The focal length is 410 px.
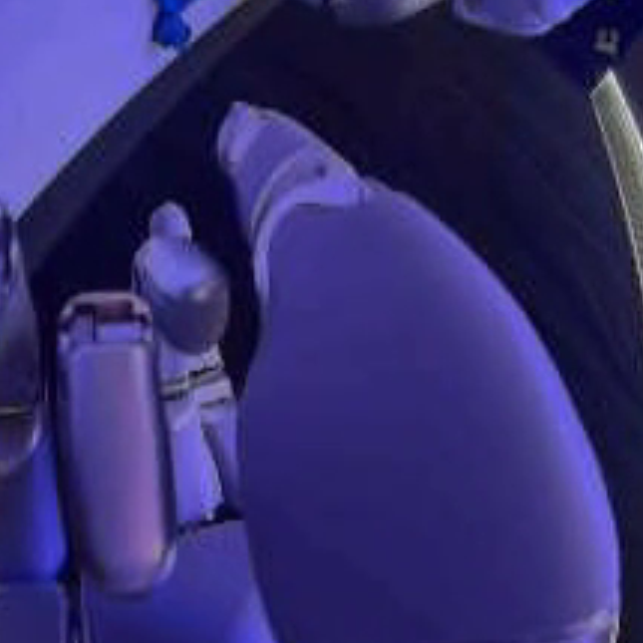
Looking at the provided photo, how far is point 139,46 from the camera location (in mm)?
210

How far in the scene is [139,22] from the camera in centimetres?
19.4

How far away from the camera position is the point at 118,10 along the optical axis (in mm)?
169

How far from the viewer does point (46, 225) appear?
0.697ft

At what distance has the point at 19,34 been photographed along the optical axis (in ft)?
0.37

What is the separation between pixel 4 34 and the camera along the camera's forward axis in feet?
0.34
